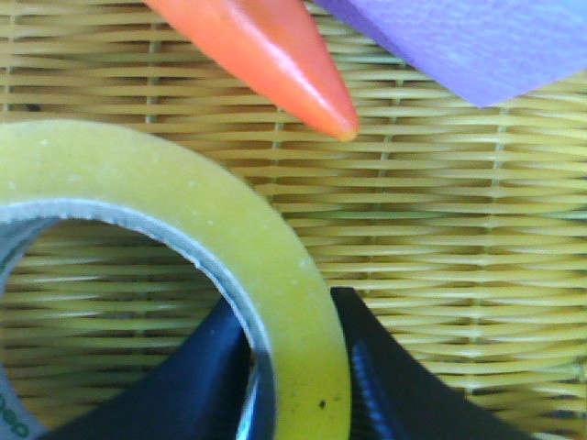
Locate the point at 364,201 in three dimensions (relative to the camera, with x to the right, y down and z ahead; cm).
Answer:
(2.3, -0.3, 13.8)

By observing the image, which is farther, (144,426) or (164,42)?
(164,42)

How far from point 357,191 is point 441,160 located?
0.028 metres

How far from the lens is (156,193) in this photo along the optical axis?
2.96 inches

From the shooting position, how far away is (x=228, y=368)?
77 mm

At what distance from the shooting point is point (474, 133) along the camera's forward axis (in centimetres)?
14.0

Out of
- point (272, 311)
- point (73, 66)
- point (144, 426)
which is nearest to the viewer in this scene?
point (144, 426)

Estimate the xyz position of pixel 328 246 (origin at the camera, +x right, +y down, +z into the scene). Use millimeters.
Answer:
(12, 11, 140)

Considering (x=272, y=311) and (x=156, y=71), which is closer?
(x=272, y=311)

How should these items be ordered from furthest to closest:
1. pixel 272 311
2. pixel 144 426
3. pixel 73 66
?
pixel 73 66 > pixel 272 311 > pixel 144 426

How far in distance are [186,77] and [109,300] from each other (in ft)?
0.231

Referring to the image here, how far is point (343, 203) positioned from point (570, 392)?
0.092 metres

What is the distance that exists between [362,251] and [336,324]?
5.9cm

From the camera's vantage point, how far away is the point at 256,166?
0.138m

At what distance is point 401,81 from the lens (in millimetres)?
137

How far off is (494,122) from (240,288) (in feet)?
0.331

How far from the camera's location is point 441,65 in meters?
0.121

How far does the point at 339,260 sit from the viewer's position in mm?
141

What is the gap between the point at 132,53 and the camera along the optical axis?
0.433ft

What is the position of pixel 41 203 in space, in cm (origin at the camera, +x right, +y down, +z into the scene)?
(-4.0, -0.1, 7.3)

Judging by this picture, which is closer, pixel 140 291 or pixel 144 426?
pixel 144 426

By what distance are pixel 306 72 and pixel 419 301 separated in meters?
0.077

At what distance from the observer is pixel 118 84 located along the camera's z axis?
5.26 inches
